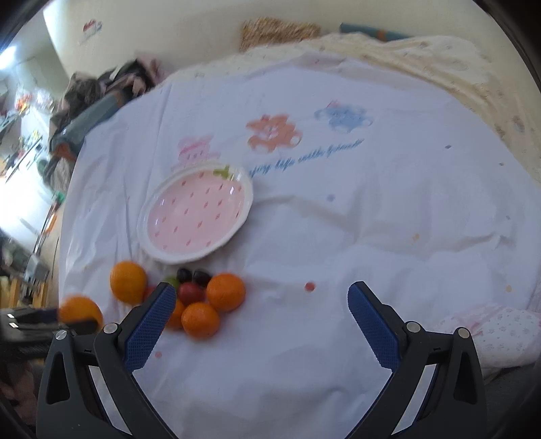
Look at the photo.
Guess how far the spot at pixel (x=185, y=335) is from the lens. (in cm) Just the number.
21
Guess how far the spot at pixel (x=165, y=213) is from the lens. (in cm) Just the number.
34
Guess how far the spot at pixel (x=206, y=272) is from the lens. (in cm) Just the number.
25
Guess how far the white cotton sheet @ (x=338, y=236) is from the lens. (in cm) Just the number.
25
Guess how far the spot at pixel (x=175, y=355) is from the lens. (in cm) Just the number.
19
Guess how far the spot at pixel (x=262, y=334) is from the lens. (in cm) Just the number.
20
